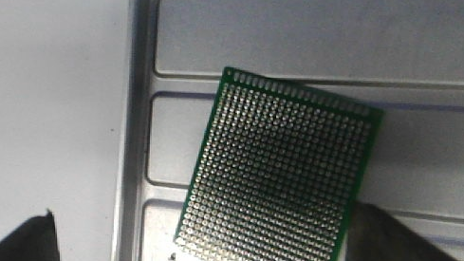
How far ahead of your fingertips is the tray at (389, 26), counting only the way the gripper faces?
About 71 mm.
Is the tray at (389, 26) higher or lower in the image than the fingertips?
Higher.
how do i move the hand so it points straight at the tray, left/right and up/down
Right 66 mm, up 42 mm.
